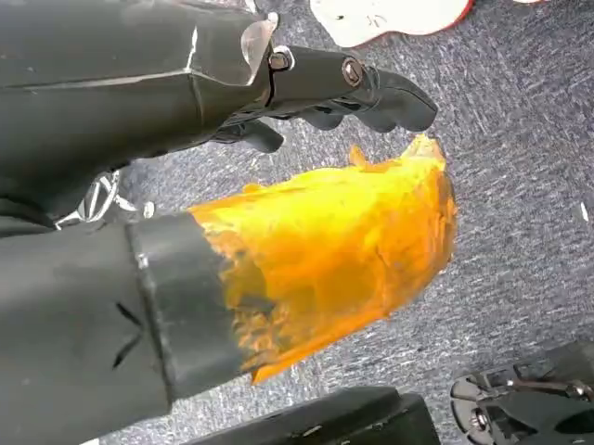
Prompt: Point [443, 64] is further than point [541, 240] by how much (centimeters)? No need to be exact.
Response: Point [443, 64] is farther by 10 cm.

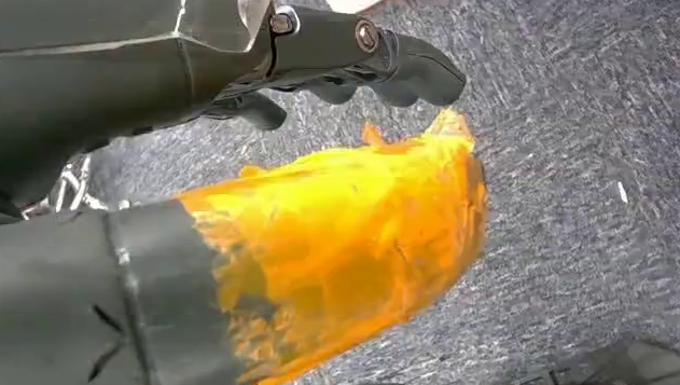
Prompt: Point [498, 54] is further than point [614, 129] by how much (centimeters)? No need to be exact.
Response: Point [498, 54] is farther by 8 cm.

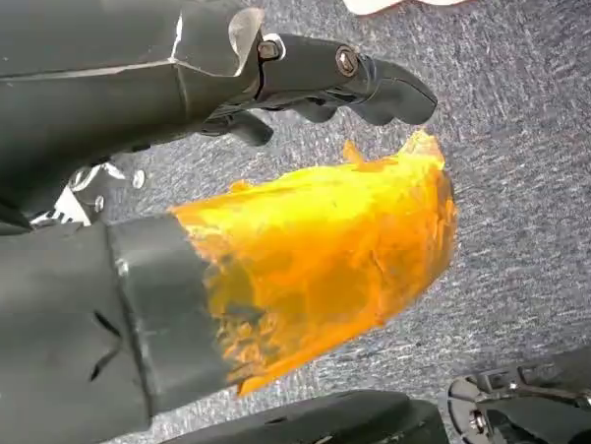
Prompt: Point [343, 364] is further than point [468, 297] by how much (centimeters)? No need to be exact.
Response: Point [343, 364] is farther by 9 cm.

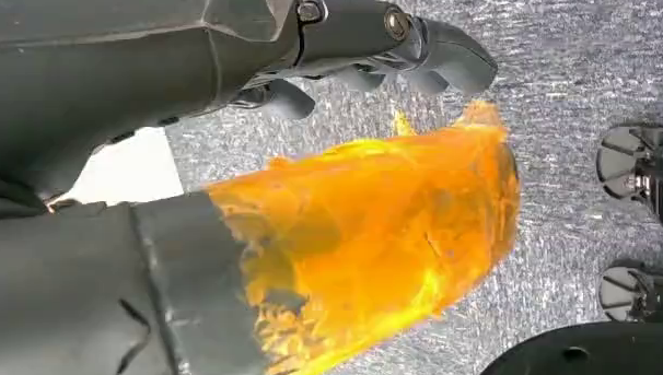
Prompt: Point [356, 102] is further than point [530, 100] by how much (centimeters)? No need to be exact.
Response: Point [356, 102] is farther by 18 cm.

